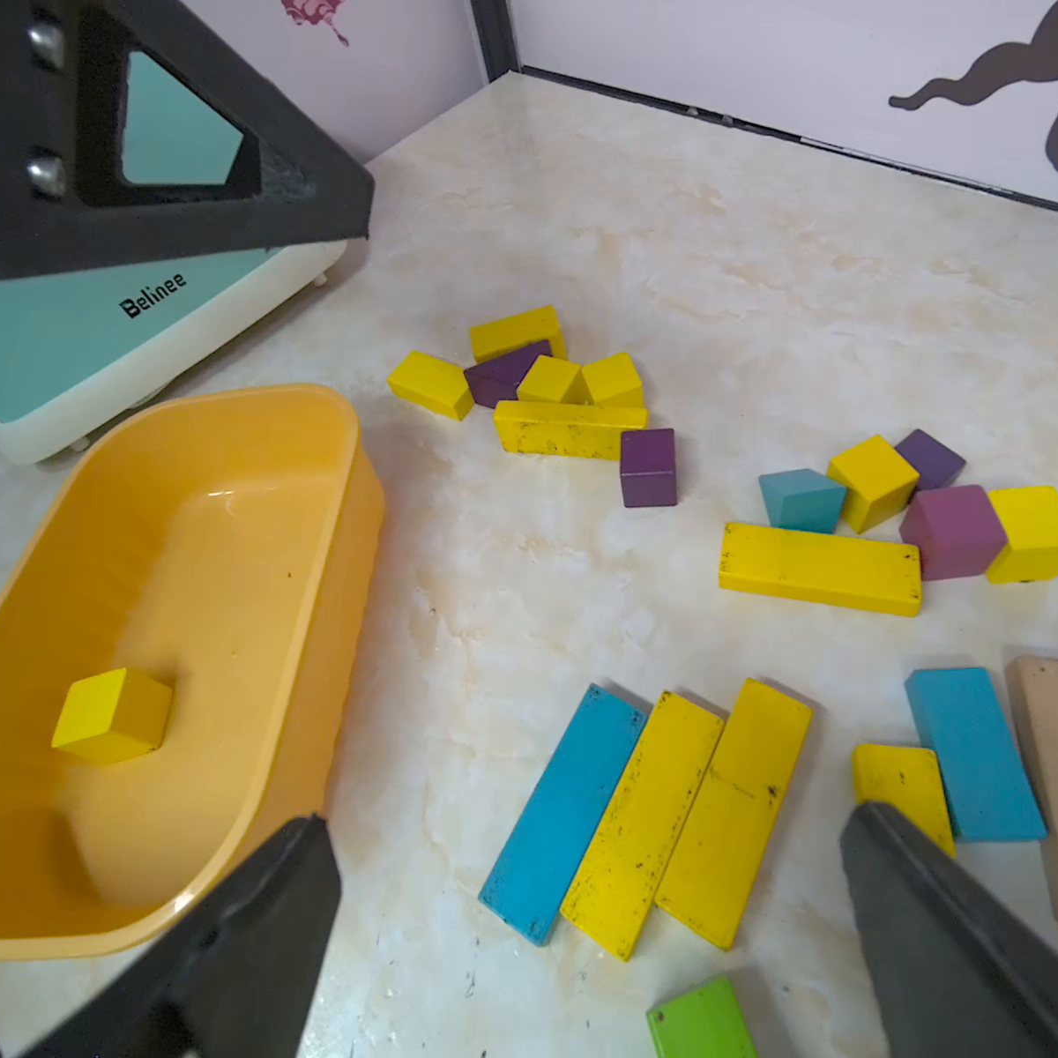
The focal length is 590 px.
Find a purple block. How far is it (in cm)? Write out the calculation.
Position in the image: (949, 523)
Opposite edges: (945, 488), (960, 576)
Span in pixels = sqrt((960 - 945)^2 + (576 - 488)^2) = 89 px
Real span: about 3.9 cm
Depth = focal length * real span / span in pixels = 590 * 3.9 / 89 = 25.9 cm
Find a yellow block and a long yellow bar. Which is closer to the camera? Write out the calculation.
Yellow block: at (621, 872), depth: about 22.7 cm
Long yellow bar: at (844, 570), depth: about 28.0 cm
Comparison: 22.7 < 28.0
Answer: yellow block
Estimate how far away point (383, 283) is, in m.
0.486
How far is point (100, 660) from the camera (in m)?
0.314
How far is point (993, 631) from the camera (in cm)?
27.0
